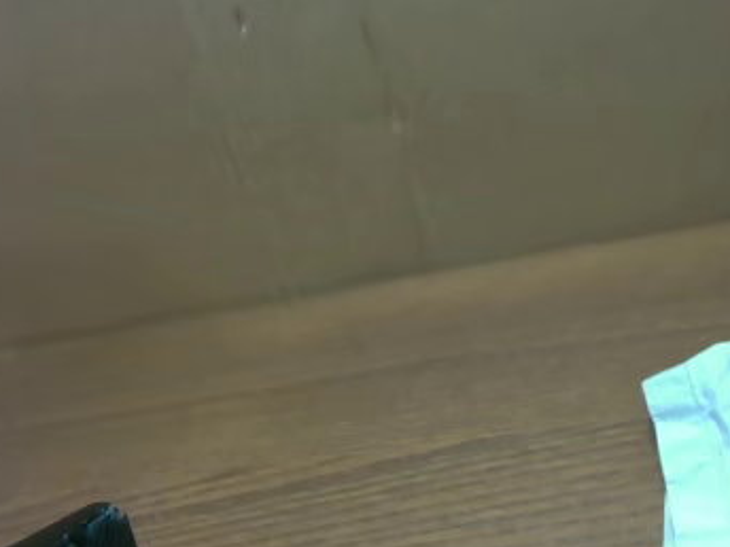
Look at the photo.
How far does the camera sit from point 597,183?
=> 0.597 m
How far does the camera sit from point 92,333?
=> 0.742 m
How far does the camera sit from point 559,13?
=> 0.545 m
